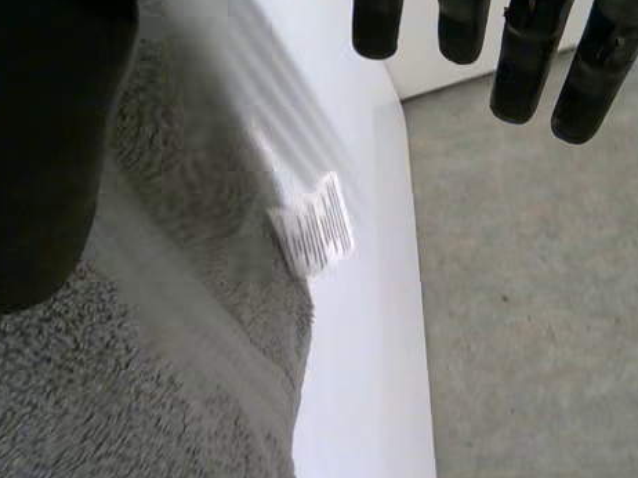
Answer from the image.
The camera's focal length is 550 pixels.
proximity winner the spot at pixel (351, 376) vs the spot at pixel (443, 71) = the spot at pixel (351, 376)
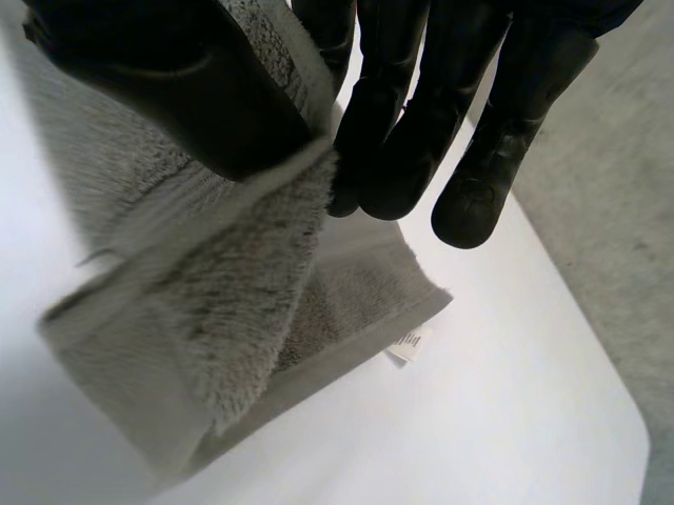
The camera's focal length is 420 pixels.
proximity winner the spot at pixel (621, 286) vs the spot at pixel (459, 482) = the spot at pixel (459, 482)
